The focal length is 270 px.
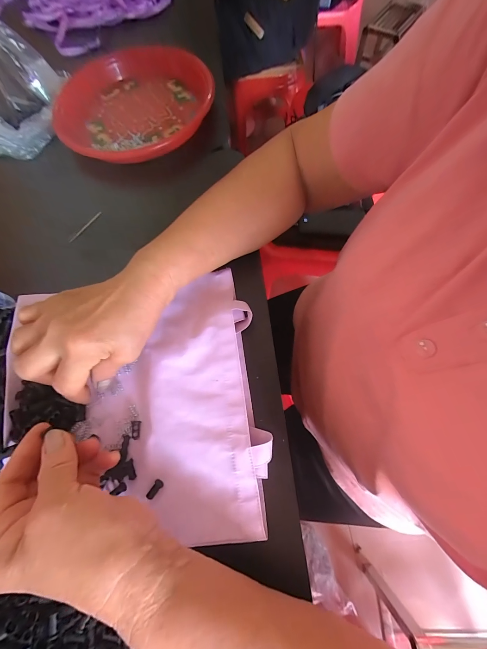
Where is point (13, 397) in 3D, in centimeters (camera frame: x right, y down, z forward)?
(-22.9, 7.3, 26.9)

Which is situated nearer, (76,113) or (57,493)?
(57,493)

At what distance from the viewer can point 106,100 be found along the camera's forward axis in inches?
16.95

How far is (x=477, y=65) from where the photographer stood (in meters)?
0.16

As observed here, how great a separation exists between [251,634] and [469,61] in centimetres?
36.4

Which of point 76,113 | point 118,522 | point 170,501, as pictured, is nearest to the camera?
point 118,522

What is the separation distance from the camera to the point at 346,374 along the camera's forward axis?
26.2 centimetres

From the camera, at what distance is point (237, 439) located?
0.774 feet

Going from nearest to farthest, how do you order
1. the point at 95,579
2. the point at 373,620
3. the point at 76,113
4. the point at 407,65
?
1. the point at 95,579
2. the point at 407,65
3. the point at 76,113
4. the point at 373,620

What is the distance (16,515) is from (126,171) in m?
0.41

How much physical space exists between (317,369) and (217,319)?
0.13m

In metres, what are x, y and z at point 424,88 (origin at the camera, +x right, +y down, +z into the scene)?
(0.124, -0.162, 0.185)

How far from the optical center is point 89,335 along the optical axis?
0.679 ft

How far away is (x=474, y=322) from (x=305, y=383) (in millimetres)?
206

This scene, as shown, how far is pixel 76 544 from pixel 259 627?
0.12 meters

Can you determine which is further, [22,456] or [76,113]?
[76,113]

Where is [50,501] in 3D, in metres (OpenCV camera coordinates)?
(-0.117, 0.107, 0.163)

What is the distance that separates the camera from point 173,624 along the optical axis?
151mm

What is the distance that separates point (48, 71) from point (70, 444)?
521 millimetres

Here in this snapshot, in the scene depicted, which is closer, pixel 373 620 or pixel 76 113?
pixel 76 113

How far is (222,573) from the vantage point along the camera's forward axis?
189 millimetres

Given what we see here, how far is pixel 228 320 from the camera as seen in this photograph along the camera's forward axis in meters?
0.27

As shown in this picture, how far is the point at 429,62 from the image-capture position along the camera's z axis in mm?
180
